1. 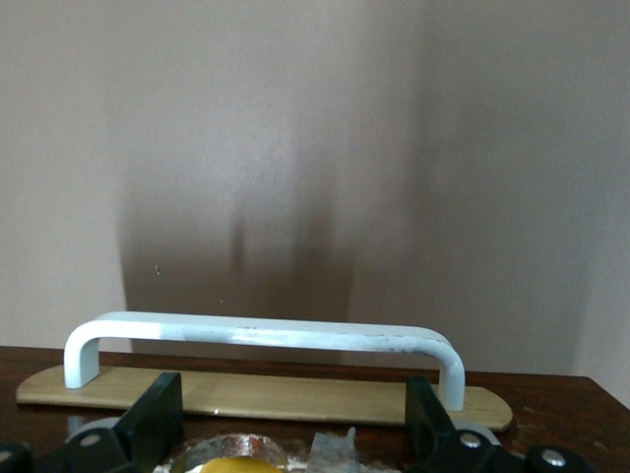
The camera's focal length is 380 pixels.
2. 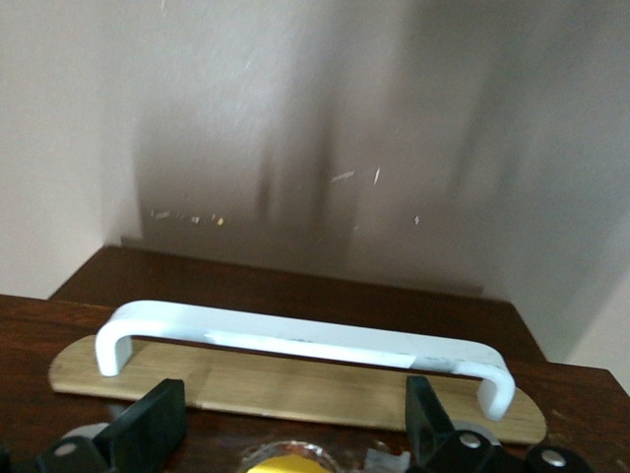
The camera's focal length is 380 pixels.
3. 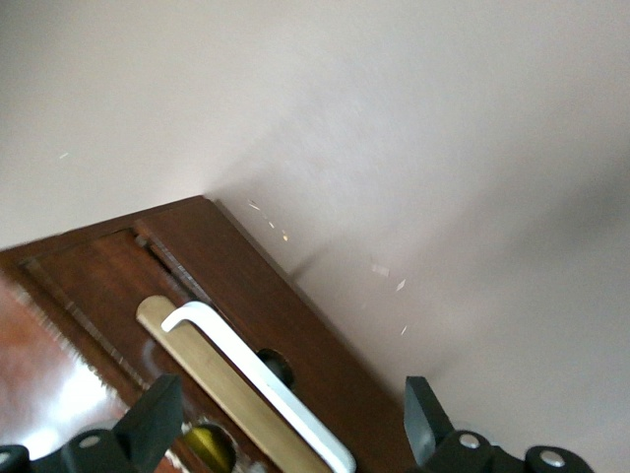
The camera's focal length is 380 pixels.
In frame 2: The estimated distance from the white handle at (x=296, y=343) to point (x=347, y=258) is 0.167 meters.
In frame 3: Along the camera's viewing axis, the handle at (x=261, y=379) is 0.248 meters out.
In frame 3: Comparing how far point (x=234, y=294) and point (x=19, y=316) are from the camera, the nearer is point (x=19, y=316).
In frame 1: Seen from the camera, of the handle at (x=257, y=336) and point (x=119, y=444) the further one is the handle at (x=257, y=336).
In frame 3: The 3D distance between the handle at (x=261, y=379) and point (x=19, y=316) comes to 0.145 meters.
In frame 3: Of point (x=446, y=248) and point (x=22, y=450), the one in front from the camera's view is point (x=22, y=450).
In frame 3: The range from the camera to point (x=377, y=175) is 0.343 meters.
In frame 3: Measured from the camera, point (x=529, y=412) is 0.362 meters away.
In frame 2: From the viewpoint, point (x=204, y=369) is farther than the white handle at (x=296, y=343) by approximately 0.031 meters.
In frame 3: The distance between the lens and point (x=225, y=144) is 0.378 meters.
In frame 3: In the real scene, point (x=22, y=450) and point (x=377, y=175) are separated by 0.298 meters, point to point.
